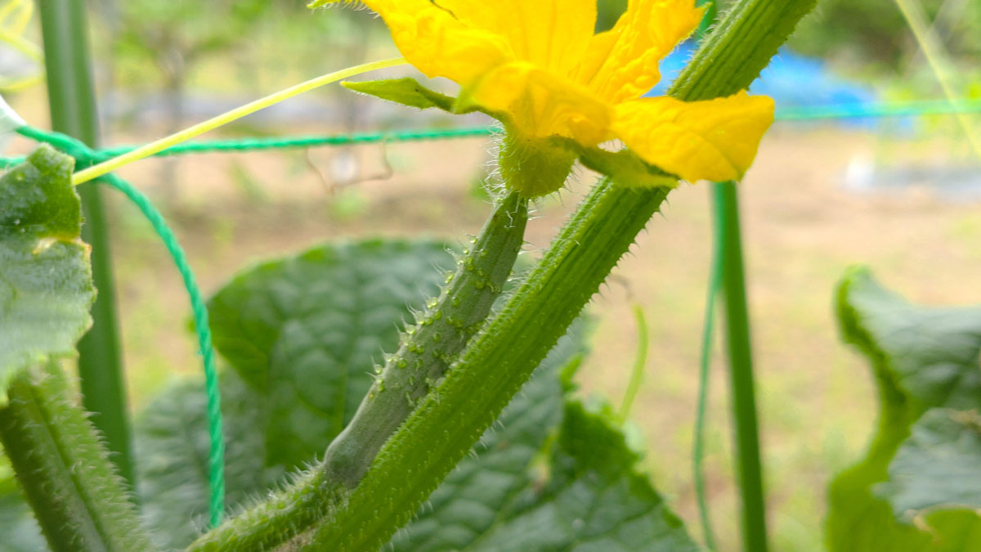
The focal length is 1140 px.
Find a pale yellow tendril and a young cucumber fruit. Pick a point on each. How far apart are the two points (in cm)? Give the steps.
Pale yellow tendril: at (225, 120), depth ≈ 16.5 cm
Young cucumber fruit: at (432, 342), depth ≈ 15.8 cm
Gap across the image ≈ 4.4 cm
Depth gap = 16.5 - 15.8 = 0.7 cm
Distance = √(gap across the image² + depth gap²) = √(4.4² + 0.7²) = 4.5 cm
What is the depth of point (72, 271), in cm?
14.8
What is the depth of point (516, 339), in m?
0.159
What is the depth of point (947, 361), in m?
0.242
